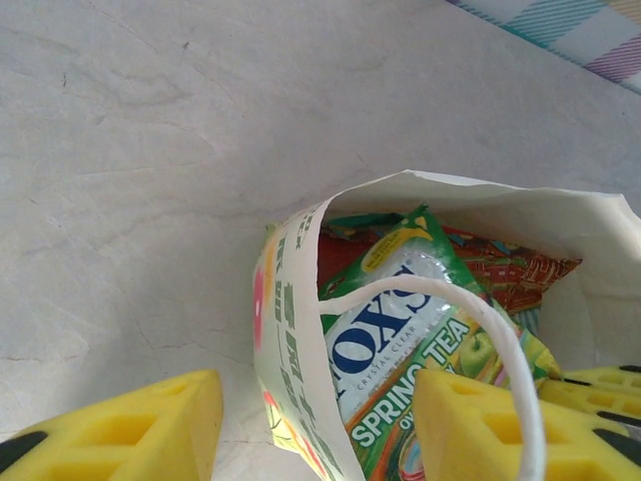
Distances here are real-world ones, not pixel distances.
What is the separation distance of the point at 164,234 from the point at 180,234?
14mm

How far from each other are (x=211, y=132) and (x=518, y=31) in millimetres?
498

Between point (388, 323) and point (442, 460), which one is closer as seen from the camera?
point (442, 460)

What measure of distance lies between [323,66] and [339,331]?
354mm

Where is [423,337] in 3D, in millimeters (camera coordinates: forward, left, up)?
(174, -48, -42)

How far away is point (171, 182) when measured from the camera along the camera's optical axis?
36.0 centimetres

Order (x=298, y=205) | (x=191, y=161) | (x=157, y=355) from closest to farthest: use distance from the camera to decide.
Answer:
(x=157, y=355), (x=191, y=161), (x=298, y=205)

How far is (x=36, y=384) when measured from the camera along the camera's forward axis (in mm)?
301

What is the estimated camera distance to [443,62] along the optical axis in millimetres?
508

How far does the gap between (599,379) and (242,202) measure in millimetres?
303

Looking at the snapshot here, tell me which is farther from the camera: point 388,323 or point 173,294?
point 173,294

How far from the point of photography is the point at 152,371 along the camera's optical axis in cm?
33.3

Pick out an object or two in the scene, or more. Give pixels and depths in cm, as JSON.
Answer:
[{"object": "green-yellow packet", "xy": [401, 332], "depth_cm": 17.4}, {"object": "red packet", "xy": [506, 269], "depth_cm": 23.3}]

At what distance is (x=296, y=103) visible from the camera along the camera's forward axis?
0.42 metres

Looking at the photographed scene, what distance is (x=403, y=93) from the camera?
0.48 meters

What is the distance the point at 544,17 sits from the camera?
55.7 cm

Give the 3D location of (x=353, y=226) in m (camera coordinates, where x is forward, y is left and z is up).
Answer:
(0.262, -0.025, 0.010)

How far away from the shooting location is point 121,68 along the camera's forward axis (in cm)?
35.6
